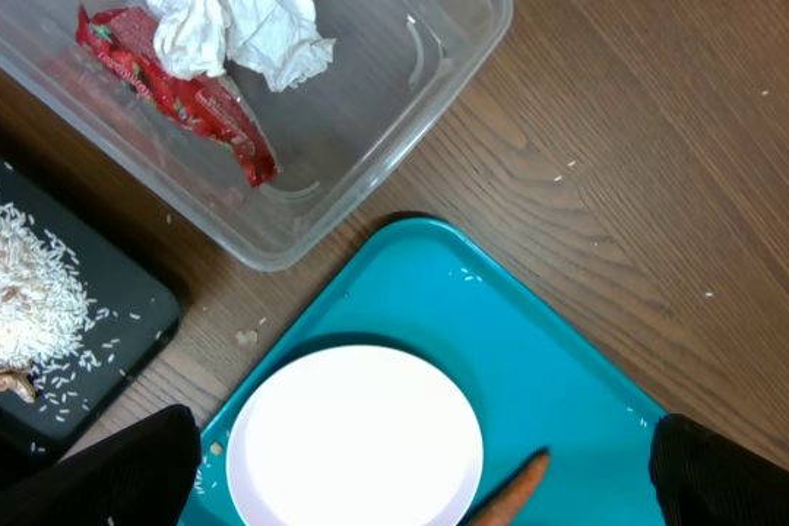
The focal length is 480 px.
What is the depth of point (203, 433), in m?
0.34
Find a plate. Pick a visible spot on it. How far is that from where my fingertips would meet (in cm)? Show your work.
Where the fingertips would meet: at (422, 433), depth ≈ 9.5 cm
Plate: at (355, 446), depth ≈ 36.0 cm
Forward = object depth - fingertip depth = 36.0 - 9.5 = 26.5 cm
Right of the fingertips ≈ -5.3 cm
Down from the fingertips ≈ 10.4 cm
Total distance = √(forward² + right² + down²) = √(26.5² + (-5.3)² + 10.4²) = 29.0 cm
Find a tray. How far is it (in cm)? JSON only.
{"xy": [422, 298], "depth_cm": 35.2}
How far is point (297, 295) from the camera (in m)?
0.34
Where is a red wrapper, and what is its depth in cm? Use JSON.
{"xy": [199, 103], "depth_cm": 27.6}
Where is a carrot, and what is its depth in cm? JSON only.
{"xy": [515, 496], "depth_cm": 37.8}
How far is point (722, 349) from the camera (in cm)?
39.9
